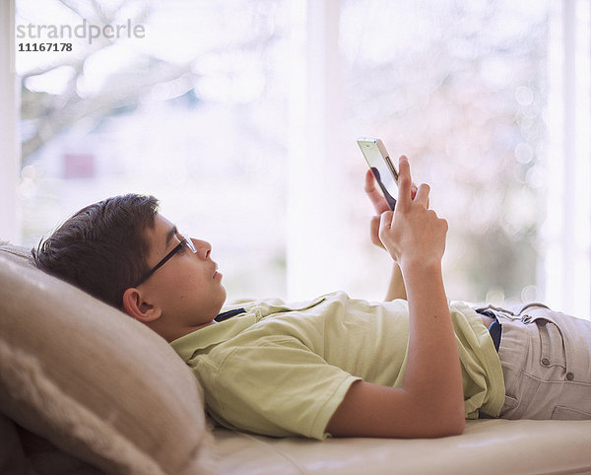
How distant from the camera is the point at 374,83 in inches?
99.6

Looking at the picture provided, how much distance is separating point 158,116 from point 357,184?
34.1 inches

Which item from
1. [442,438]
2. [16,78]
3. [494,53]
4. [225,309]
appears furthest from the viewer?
[494,53]

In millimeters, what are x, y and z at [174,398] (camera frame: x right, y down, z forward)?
(-169, 226, 831)

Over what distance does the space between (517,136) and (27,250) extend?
2.28 meters

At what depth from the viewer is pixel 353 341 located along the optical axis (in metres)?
1.14

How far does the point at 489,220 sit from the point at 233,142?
1248mm

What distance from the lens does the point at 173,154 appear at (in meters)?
2.35

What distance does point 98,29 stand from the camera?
219 cm

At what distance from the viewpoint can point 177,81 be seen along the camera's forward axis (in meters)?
2.32

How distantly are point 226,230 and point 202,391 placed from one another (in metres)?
1.47

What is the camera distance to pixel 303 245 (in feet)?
7.99

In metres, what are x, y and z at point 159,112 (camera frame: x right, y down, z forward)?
(-0.53, -0.49, 2.31)

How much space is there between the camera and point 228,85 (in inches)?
93.9

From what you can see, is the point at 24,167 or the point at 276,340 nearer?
the point at 276,340

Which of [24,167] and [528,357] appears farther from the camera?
[24,167]

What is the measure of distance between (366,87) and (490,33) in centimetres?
68

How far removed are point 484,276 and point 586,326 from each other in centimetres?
161

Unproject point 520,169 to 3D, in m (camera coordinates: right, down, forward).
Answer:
(1.06, -0.32, 2.80)

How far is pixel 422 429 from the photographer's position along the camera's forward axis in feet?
3.17

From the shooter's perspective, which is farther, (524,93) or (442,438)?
(524,93)

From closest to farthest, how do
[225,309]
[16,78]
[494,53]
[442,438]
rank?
[442,438]
[225,309]
[16,78]
[494,53]

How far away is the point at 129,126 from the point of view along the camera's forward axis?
227 centimetres
